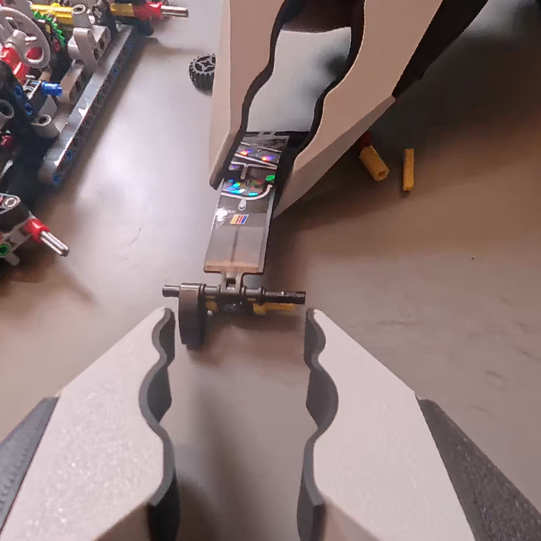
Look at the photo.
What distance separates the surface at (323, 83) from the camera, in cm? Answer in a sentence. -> The distance from the camera to the surface at (323, 83) is 25.2 cm.
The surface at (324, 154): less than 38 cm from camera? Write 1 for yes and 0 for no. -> 1
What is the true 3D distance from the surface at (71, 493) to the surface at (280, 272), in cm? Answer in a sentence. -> As the crow flies, the surface at (71, 493) to the surface at (280, 272) is 13.3 cm.
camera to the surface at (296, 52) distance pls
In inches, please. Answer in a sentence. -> The distance between the lens and the surface at (296, 52) is 10.5 in.
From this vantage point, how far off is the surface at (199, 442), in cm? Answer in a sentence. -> The range from the camera to the surface at (199, 442) is 14.4 cm.
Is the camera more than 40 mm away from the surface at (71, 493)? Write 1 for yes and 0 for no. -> 1
